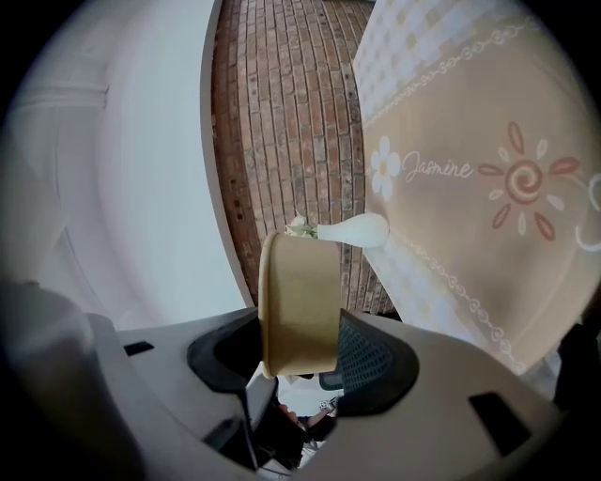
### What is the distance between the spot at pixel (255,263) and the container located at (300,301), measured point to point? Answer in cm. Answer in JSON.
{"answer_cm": 85.2}

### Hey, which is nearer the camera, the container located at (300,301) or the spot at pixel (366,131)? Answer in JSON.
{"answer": "container located at (300,301)"}

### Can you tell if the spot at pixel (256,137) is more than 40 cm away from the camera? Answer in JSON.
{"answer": true}

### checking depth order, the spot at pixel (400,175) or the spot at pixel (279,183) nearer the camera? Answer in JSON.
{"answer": "spot at pixel (400,175)"}

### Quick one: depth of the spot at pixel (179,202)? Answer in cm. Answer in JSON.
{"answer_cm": 61.5}

